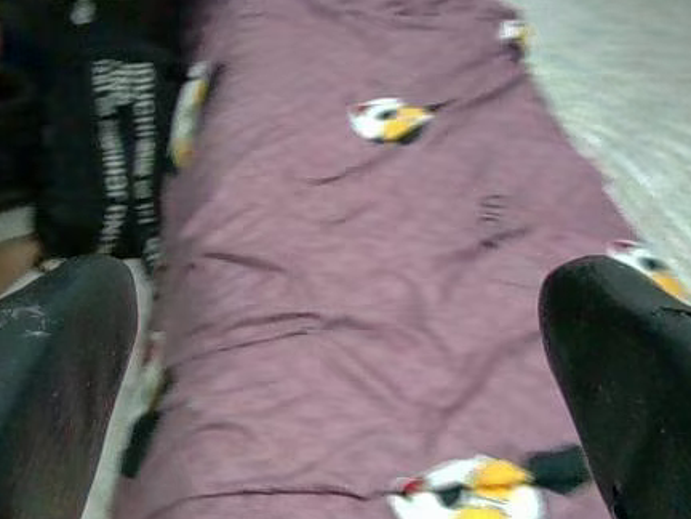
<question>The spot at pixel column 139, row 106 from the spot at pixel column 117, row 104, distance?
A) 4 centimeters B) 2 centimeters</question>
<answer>A</answer>
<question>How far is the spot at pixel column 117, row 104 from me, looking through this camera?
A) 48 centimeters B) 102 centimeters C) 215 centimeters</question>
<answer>B</answer>
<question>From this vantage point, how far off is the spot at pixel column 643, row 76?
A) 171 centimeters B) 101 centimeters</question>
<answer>B</answer>
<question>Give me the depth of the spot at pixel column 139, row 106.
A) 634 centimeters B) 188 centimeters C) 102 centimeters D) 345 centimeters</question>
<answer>C</answer>
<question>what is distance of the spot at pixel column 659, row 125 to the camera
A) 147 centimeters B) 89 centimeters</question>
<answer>B</answer>
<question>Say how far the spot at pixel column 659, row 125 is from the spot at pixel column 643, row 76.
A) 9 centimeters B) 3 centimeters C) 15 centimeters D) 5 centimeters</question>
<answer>C</answer>
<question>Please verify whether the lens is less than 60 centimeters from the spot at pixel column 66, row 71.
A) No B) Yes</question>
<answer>A</answer>
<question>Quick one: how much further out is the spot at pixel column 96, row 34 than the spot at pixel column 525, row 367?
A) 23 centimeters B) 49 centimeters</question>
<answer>B</answer>
